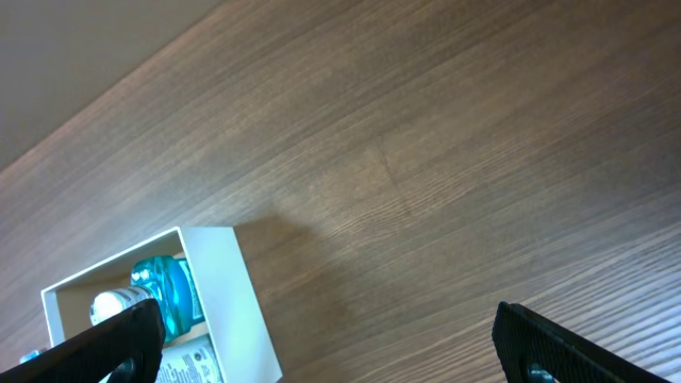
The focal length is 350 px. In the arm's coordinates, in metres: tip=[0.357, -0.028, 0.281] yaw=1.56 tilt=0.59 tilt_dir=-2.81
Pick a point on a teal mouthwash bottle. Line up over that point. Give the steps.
Teal mouthwash bottle: at (162, 281)
Where the gripper would land: (398, 255)
Offset right in the image ~ -0.197 m
Offset up in the image ~ -0.019 m
Image right, in the arm's axes = (cos(yaw), sin(yaw)) = (cos(1.56), sin(1.56)) = (0.011, 1.000)
Image up, in the arm's axes = (-sin(yaw), cos(yaw)) = (-1.000, 0.011)
Move = offset right * image right + offset up * image up = -0.197 * (0.011, 1.000) + (-0.019) * (-1.000, 0.011) = (0.017, -0.197) m
New position = tip + move = (0.357, -0.028) + (0.017, -0.197) = (0.374, -0.225) m
Length of the move = sqrt(0.017**2 + (-0.197)**2) = 0.198 m
Lined up already (within 0.02 m)? 0.198 >= 0.02, so no
